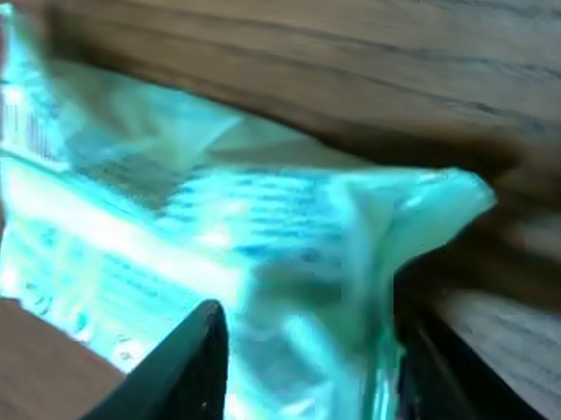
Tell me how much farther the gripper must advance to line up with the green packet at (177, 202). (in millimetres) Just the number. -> 22
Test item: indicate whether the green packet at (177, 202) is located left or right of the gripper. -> left
